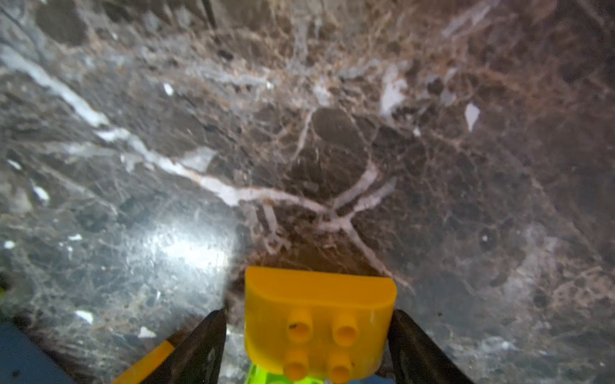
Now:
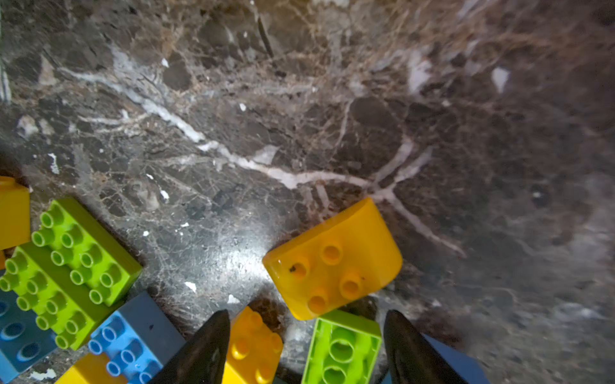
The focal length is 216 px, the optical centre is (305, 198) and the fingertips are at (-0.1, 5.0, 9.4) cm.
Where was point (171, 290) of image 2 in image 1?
[54, 320]
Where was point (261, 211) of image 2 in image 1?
[189, 228]
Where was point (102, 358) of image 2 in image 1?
out of view
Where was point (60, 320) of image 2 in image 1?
out of view
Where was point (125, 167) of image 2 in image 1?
out of view
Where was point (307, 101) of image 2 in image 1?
[259, 98]
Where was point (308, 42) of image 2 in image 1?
[266, 21]
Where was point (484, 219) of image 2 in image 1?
[436, 258]
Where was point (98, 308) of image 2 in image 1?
out of view
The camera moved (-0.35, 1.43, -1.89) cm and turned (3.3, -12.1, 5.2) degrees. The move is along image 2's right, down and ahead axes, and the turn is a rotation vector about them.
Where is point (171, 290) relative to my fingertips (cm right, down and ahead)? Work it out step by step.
Match in image 1: (54, 320)
Lens distortion: small
Corrected for the turn = (54, 320) rotated by (-3.3, 12.1, -5.2) degrees = (145, 330)
Parallax in y = 330 - 290 = 40 px
Pixels from centre = 330 - 198 = 132 px
Depth = (focal length × move down - pixels from centre × move ahead) / parallax = (216 × 1.43 - 132 × (-1.89)) / 40 = (308.88 - (-249.48)) / 40 = 558.36 / 40 = 14.0 cm
Right of the camera ≈ -8.7 cm
Down from the camera ≈ 5.5 cm
Offset = (right, down, depth) - fingertips = (-8.7, 5.5, 14.0) - (-0.1, 5.0, 9.4) = (-8.6, 0.5, 4.6) cm
Is that point where the fingertips would close? no
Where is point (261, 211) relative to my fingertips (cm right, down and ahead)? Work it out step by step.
Match in image 1: (189, 228)
Lens distortion: small
Corrected for the turn = (189, 228) rotated by (-3.3, 12.1, -5.2) degrees = (245, 246)
Parallax in y = 246 - 211 = 35 px
Pixels from centre = 246 - 198 = 48 px
Depth = (focal length × move down - pixels from centre × move ahead) / parallax = (216 × 1.43 - 48 × (-1.89)) / 35 = (308.88 - (-90.72)) / 35 = 399.6 / 35 = 11.4 cm
Right of the camera = (x - centre x) × depth / focal length = (261 - 305) × 11.4 / 216 = -2.3 cm
Down from the camera = (y - centre y) × depth / focal length = (211 - 198) × 11.4 / 216 = 0.7 cm
Offset = (right, down, depth) - fingertips = (-2.3, 0.7, 11.4) - (-0.1, 5.0, 9.4) = (-2.2, -4.3, 2.0) cm
Is that point where the fingertips would close? no
